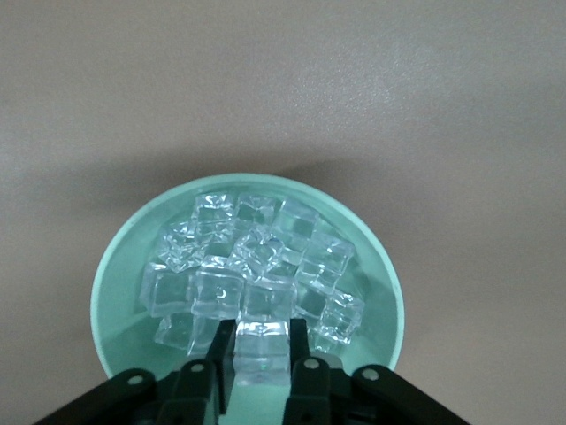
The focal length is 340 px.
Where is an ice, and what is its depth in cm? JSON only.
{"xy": [295, 221], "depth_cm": 16.6}
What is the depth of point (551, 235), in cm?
19.4
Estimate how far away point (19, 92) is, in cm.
17.9
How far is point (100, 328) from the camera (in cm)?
14.8
